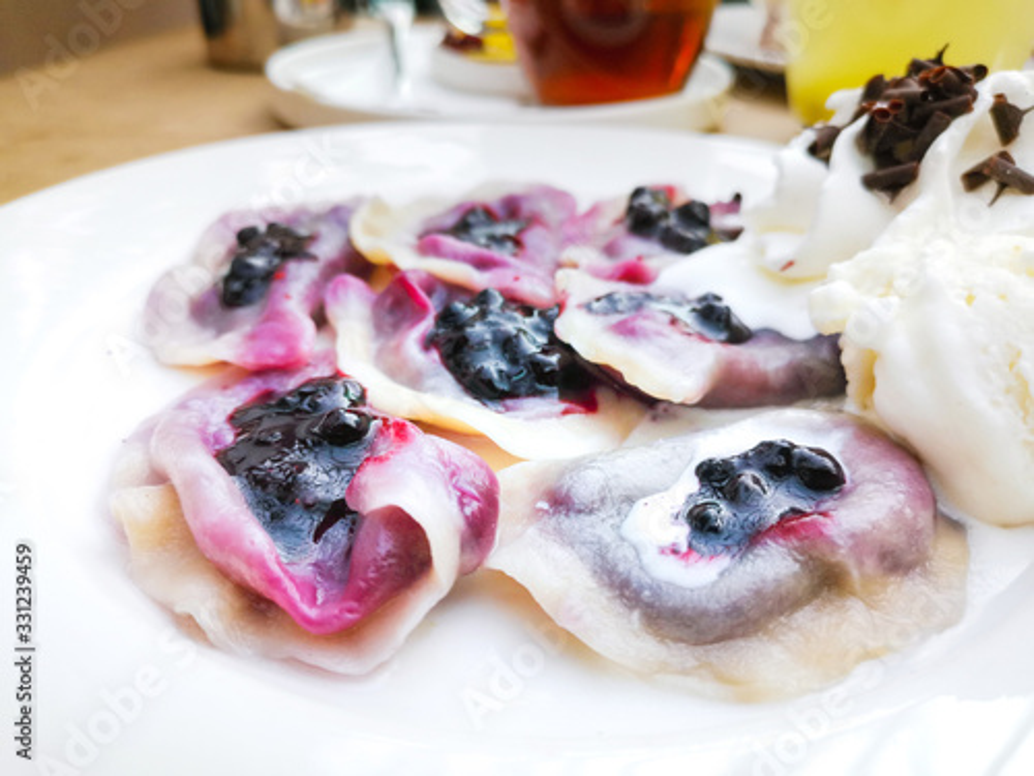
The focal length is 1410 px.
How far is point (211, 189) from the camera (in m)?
0.338
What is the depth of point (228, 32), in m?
0.501
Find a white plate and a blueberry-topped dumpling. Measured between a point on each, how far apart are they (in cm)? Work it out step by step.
White plate: at (371, 87), depth ≈ 46.0 cm
Blueberry-topped dumpling: at (739, 551), depth ≈ 21.9 cm
Gap in the image plane ≈ 14.8 cm
Depth gap = 46.0 − 21.9 = 24.1 cm
Total distance = √(gap in the image plane² + depth gap²) = √(14.8² + 24.1²) = 28.3 cm
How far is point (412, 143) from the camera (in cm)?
36.7
